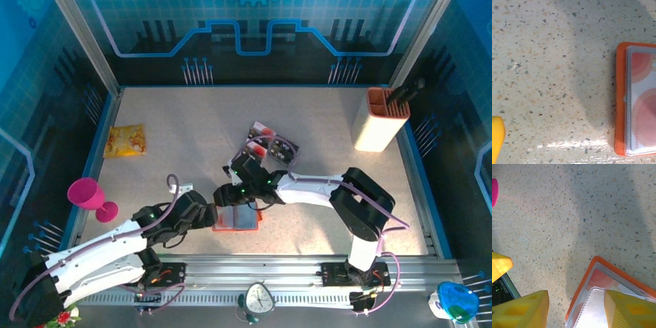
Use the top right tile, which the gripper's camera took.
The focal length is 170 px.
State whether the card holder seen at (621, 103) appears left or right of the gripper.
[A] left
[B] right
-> B
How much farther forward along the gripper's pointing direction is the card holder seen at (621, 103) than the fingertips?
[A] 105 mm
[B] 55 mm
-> B
